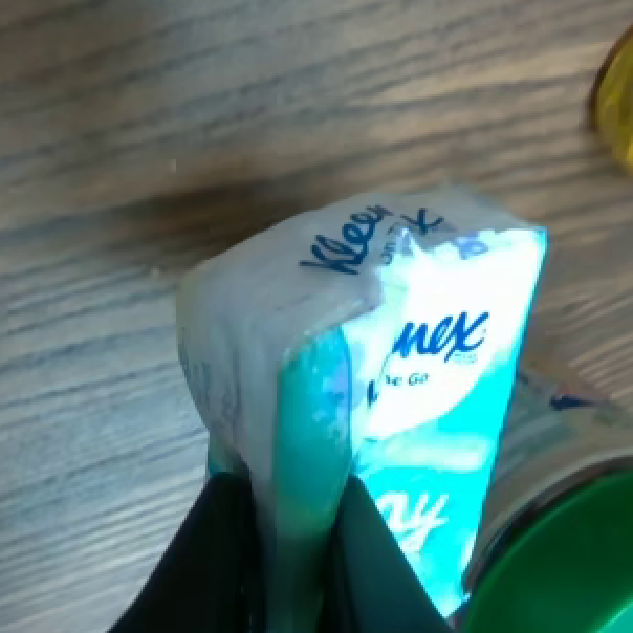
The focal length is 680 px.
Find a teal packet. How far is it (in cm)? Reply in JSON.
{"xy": [353, 317], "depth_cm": 7.4}
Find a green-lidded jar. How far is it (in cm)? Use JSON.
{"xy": [623, 560], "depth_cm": 11.7}
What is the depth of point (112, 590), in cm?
18.7
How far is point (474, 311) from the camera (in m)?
0.09
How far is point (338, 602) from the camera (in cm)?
6.8
